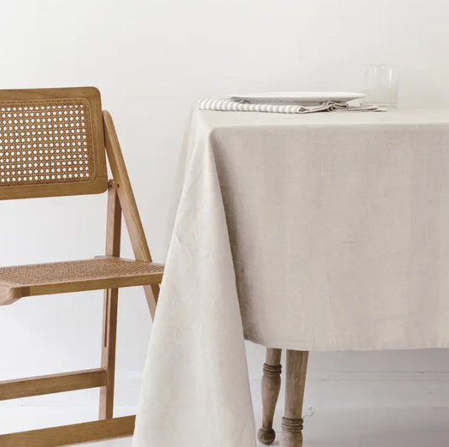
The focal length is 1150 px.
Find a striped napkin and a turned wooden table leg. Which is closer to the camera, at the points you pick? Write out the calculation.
Striped napkin: at (279, 108), depth ≈ 222.3 cm
Turned wooden table leg: at (269, 394), depth ≈ 250.5 cm
Compare the depths: 222.3 < 250.5
Closer: striped napkin
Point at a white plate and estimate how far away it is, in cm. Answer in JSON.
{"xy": [298, 97], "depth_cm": 227.9}
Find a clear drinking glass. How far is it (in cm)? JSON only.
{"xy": [381, 85], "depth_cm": 254.1}
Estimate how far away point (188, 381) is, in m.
1.96
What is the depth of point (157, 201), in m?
2.75
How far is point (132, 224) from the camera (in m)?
2.36
